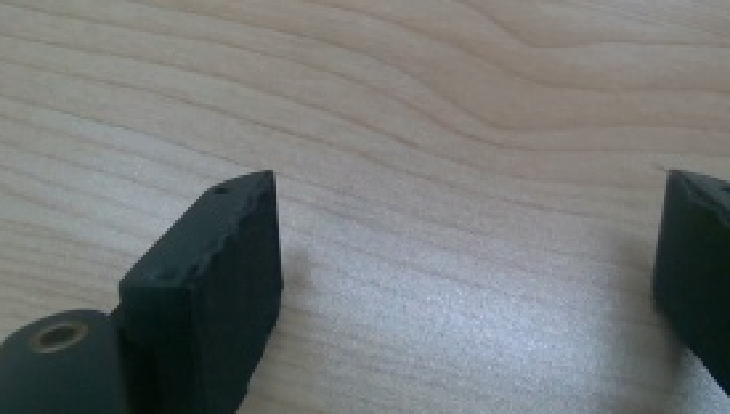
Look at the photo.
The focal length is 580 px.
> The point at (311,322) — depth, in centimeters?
10.7 cm
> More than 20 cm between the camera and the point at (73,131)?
no
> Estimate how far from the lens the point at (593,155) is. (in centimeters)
11.7 cm
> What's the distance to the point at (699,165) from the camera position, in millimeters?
113 mm
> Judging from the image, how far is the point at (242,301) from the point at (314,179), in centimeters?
4.5 cm
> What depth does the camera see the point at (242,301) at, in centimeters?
7.9 cm
